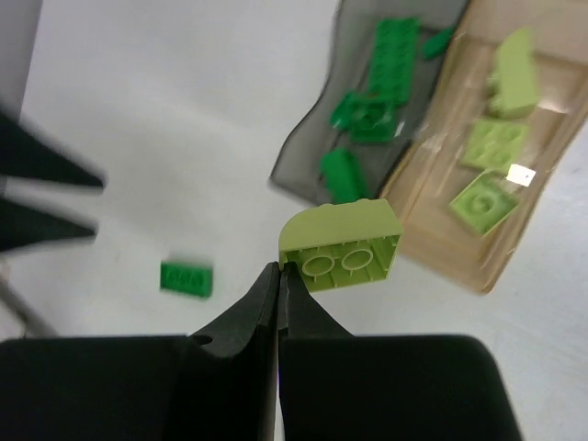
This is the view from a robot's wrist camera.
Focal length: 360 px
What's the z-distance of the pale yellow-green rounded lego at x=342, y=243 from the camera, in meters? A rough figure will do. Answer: 0.13m
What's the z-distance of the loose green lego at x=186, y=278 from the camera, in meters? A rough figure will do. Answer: 0.38m
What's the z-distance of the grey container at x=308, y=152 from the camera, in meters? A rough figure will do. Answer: 0.32m
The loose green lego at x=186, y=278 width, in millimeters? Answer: 30mm
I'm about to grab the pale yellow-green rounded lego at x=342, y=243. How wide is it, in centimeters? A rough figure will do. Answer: 5cm
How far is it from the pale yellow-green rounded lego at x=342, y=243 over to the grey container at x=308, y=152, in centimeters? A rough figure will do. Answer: 20cm
